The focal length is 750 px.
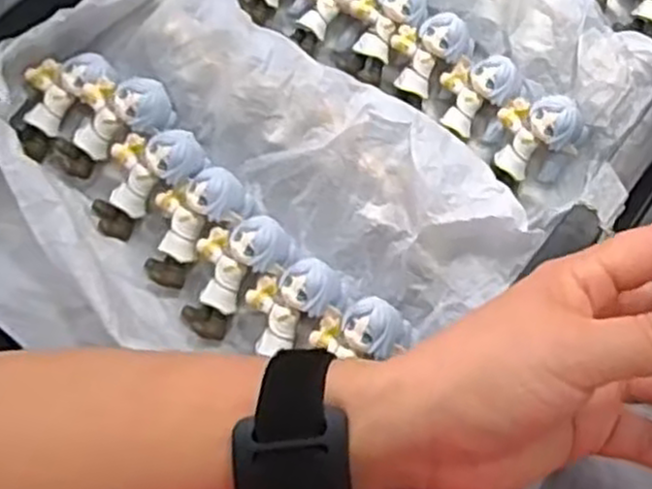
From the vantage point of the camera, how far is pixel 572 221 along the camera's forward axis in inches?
12.59

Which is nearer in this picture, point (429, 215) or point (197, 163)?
point (429, 215)

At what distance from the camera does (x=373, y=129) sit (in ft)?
1.24

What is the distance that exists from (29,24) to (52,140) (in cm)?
6.2

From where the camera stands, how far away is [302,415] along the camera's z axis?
247 mm

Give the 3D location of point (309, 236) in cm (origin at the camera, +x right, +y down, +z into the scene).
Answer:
(-0.7, -0.6, 39.2)

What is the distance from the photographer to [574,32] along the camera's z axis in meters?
0.38

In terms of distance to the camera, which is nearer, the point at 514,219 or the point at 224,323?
the point at 514,219

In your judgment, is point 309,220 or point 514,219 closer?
point 514,219

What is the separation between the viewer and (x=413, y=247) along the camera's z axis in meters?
0.36

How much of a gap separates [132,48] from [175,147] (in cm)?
8.1

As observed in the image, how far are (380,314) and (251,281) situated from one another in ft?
0.23

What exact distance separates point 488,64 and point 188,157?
163 mm

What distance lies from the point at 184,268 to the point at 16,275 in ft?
0.24

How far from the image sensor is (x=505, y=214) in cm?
34.1

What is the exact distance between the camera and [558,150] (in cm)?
37.2

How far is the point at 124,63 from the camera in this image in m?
0.44

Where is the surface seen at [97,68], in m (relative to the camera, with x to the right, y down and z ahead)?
(-0.120, -0.097, 0.418)

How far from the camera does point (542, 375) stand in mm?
228

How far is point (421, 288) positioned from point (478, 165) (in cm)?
6.7

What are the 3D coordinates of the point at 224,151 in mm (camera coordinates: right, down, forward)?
(-52, -51, 410)
